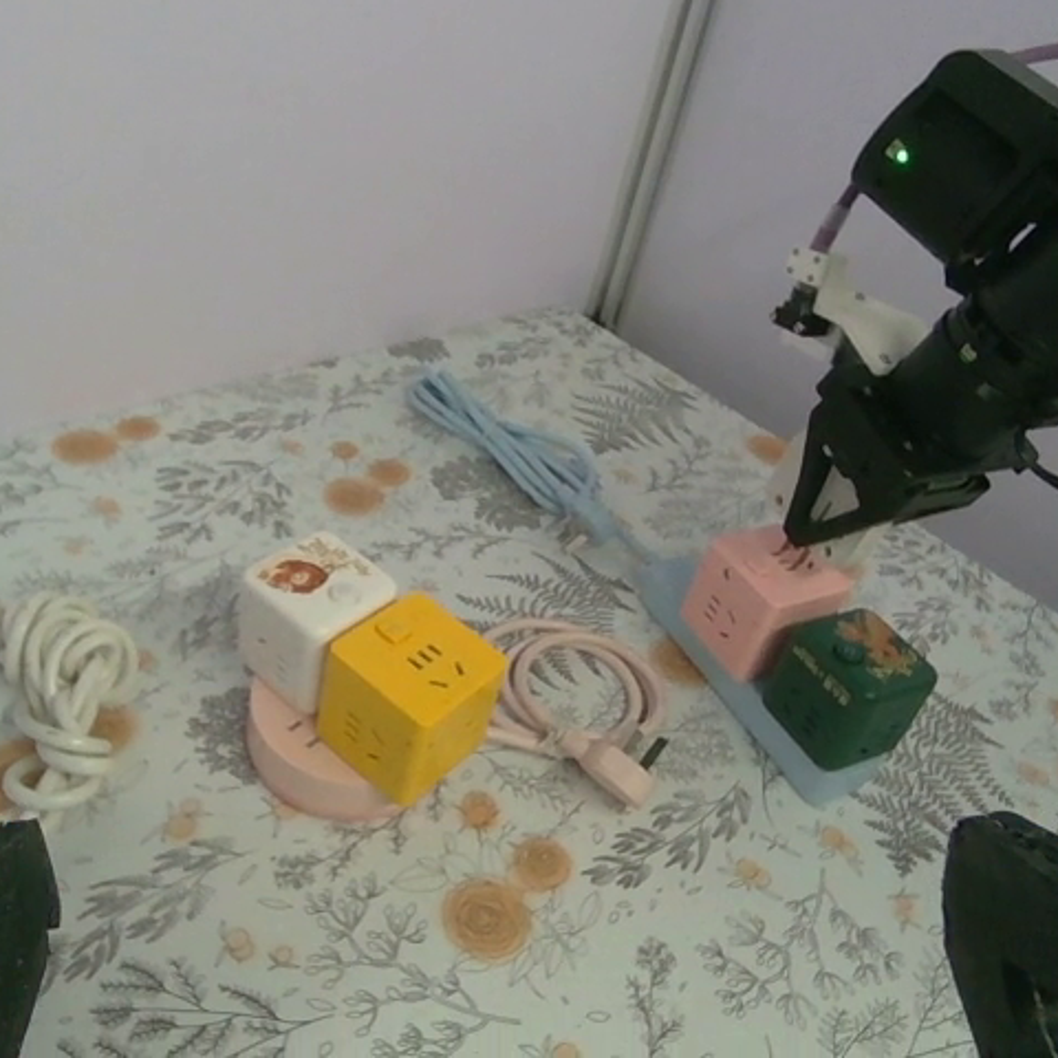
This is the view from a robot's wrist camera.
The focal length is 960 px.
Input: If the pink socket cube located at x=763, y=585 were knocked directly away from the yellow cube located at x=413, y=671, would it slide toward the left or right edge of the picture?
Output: right
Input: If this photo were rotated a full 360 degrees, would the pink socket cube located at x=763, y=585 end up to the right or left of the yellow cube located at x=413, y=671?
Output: right
